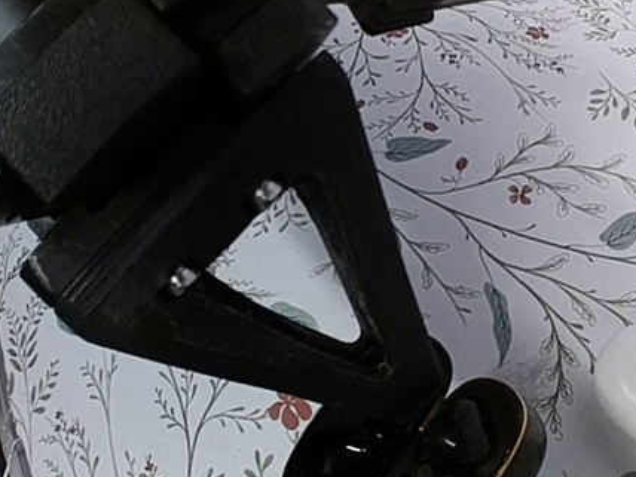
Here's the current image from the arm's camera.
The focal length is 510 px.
Less than 5 cm from the camera: is that where pixel column 489, row 400 is? (yes/no)
no

Any idea how far pixel column 476, row 330 is from pixel column 489, row 400?
7.7 cm

Length of the straight line joining pixel column 293, row 231 and pixel column 271, row 443?
9.9 cm

In this picture, how far from the camera is pixel column 271, row 443?
18.4 cm

